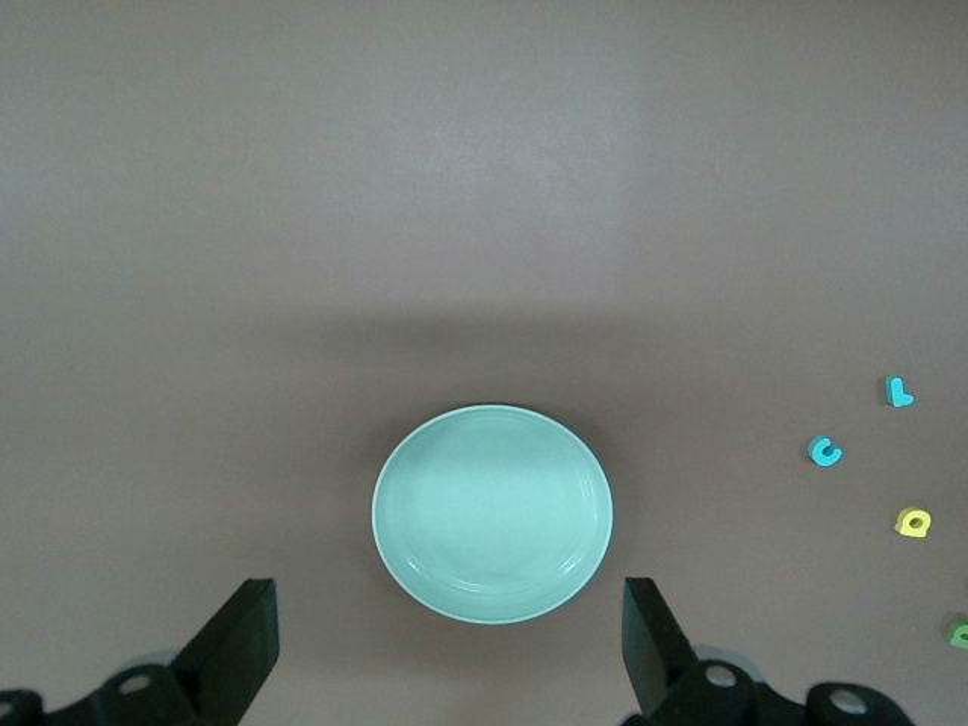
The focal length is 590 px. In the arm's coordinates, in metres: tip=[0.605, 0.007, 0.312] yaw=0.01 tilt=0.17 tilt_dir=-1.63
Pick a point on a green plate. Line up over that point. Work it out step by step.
Green plate: at (492, 499)
Where the gripper would land: (479, 344)
Gap right in the picture ≈ 0.008 m
Gap up in the picture ≈ -0.135 m
Picture right, in the arm's axes = (cos(yaw), sin(yaw)) = (cos(0.01), sin(0.01)) = (1.000, 0.010)
Picture up, in the arm's axes = (-sin(yaw), cos(yaw)) = (-0.010, 1.000)
Move = gap right × picture right + gap up × picture up = 0.008 × (1.000, 0.010) + (-0.135) × (-0.010, 1.000) = (0.009, -0.135) m
Goal = tip + move = (0.605, 0.007) + (0.009, -0.135) = (0.614, -0.128) m
Length of the move = √(0.009² + (-0.135)²) = 0.135 m
Lined up before the move (within 0.02 m)? 0.135 ≥ 0.02, so no
